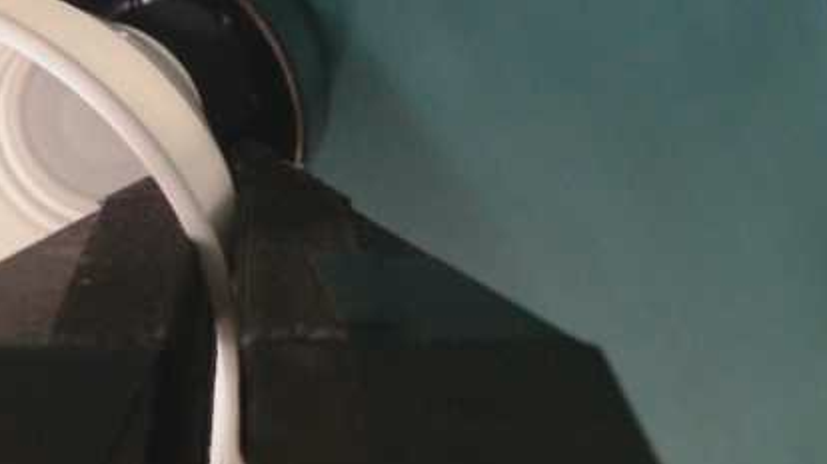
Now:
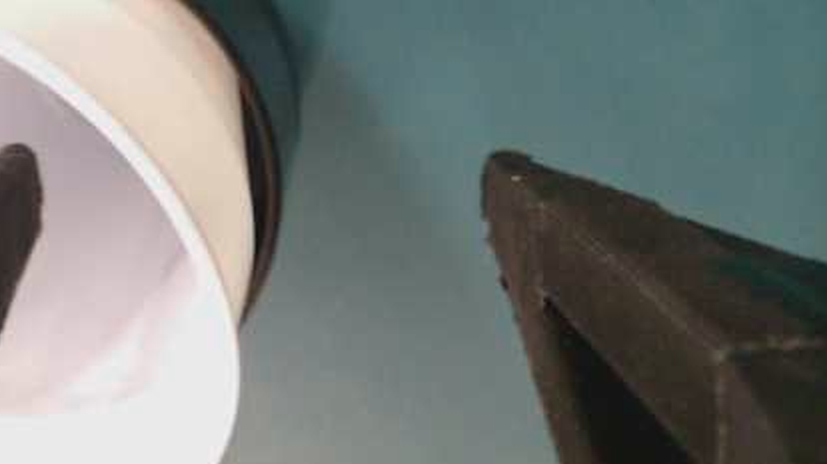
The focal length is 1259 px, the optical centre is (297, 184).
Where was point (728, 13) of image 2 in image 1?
out of view
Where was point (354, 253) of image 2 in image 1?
[381, 197]
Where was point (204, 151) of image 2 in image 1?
moved
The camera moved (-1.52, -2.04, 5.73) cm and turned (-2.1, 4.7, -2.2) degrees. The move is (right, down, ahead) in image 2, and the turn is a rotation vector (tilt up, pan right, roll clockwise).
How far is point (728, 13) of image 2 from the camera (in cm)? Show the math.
In image 1: out of view, so can't triangulate
Depth by eye ≈ 21.8 cm
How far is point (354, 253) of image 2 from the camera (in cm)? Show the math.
In image 1: (381, 197)
Lens distortion: small
Without the rotation = (381, 197) rotated by (2.1, -4.7, 2.2) degrees = (278, 152)
Parallax in y = 152 − 253 = -101 px
Pixels from centre = 152 − 184 = -32 px
Depth = (focal length × move down − pixels from centre × move ahead) / parallax = (1259 × (-2.04) − (-32) × 5.73) / (-101) = (-2568.36 − (-183.36)) / (-101) = -2385 / (-101) = 23.6 cm
